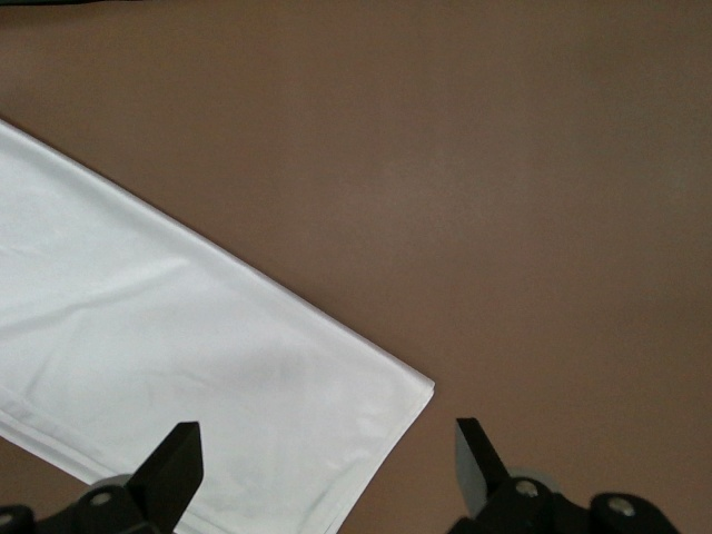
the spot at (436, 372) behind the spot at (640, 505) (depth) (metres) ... 0.472
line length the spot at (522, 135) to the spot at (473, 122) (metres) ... 0.065
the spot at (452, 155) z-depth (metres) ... 0.548
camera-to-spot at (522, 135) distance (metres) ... 0.546
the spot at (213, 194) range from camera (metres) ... 0.546
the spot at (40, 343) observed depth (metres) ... 0.559
